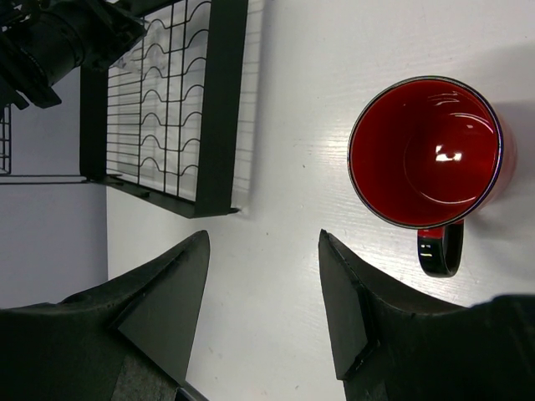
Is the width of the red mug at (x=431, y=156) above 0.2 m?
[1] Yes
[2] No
[2]
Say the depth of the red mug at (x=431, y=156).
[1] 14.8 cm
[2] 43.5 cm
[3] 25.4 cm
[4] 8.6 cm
[3]
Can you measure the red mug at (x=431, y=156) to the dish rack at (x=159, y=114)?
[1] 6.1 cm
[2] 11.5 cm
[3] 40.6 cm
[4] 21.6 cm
[3]
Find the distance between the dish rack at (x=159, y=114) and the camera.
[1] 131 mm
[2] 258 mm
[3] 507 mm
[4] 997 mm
[3]
